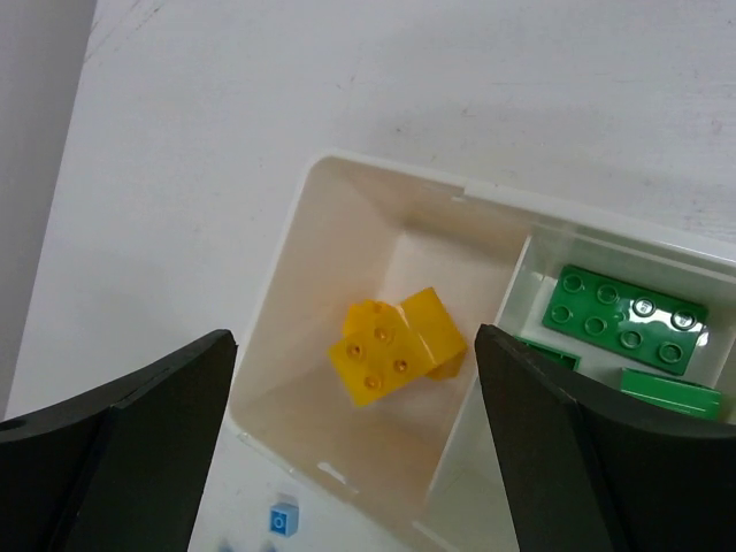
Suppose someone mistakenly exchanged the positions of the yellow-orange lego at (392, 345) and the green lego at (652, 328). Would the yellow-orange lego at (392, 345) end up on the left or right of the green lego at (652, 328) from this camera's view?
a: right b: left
a
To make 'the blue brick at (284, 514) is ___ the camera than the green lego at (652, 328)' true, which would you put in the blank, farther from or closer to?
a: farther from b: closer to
a
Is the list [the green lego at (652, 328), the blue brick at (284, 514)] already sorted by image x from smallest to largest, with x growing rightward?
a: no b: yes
a
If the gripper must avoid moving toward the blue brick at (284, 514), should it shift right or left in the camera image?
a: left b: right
b
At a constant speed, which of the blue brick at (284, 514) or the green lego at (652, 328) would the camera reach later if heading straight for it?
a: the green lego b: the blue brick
b
